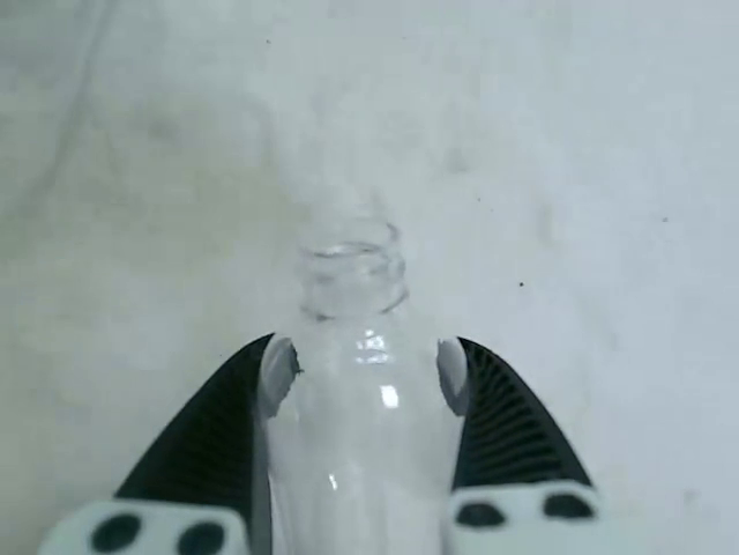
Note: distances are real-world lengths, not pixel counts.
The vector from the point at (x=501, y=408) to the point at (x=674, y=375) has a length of one hundred twenty-four millimetres.
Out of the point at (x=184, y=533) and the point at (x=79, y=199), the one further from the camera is the point at (x=79, y=199).
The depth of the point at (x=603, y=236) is one hundred seventy-eight millimetres.
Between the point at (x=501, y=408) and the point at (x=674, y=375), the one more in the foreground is the point at (x=501, y=408).
